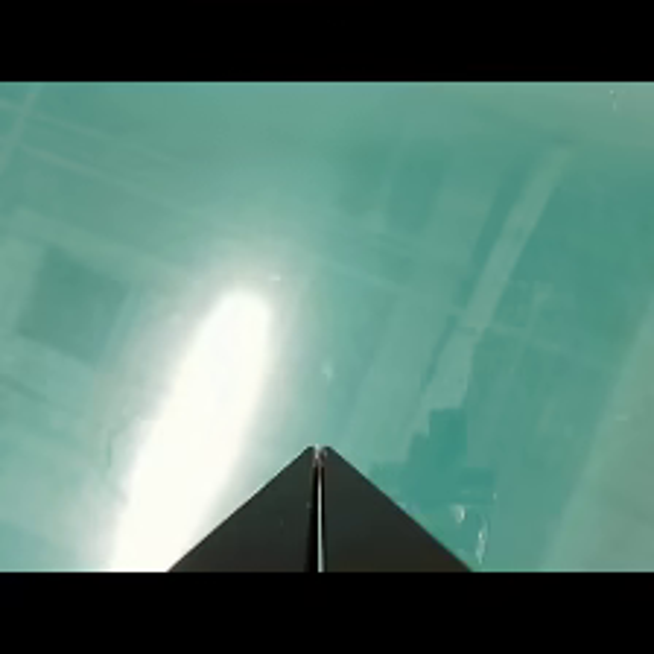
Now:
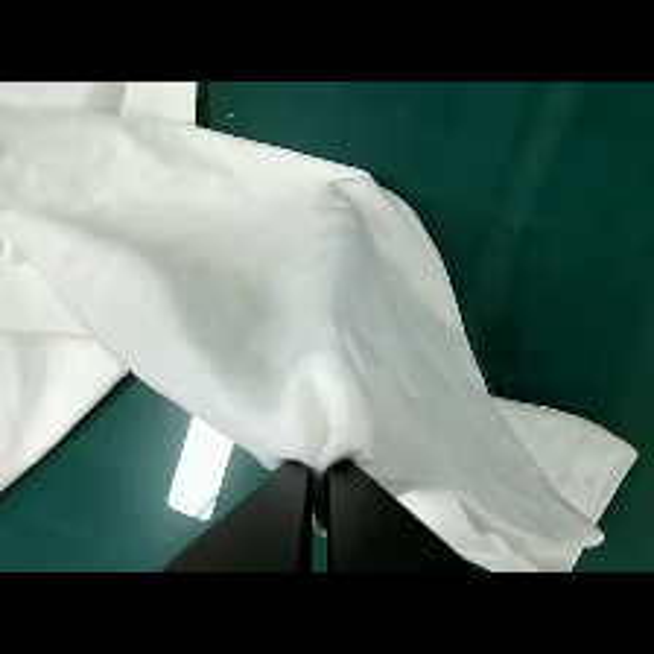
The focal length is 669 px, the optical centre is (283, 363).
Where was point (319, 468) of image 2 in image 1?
moved
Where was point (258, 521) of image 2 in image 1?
on the gripper
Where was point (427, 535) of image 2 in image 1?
on the gripper
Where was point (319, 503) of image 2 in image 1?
on the gripper
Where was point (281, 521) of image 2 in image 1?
on the gripper
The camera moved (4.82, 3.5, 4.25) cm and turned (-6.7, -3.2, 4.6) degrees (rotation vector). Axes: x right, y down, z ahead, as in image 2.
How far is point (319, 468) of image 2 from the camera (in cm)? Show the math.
In image 1: it moved, so can't triangulate
Depth by eye ≈ 15.2 cm
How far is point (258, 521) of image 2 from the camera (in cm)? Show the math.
In image 1: it moves with the camera, so can't triangulate
Depth by eye ≈ 12.3 cm
